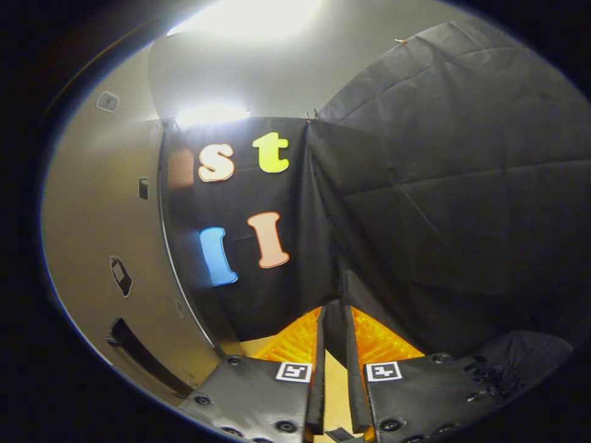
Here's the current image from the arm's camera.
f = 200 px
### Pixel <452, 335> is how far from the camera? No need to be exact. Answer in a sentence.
I'd say 38 cm.

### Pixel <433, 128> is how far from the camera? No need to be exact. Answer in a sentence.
I'd say 35 cm.

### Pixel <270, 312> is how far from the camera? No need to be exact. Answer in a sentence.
I'd say 91 cm.

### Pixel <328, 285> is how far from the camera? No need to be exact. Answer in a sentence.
I'd say 97 cm.

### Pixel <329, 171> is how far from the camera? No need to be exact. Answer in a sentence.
I'd say 89 cm.

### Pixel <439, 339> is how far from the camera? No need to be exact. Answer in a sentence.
I'd say 42 cm.

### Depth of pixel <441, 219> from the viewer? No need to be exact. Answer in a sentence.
I'd estimate 39 cm.

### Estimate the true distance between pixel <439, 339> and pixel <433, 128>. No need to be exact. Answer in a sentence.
They're about 77 cm apart.

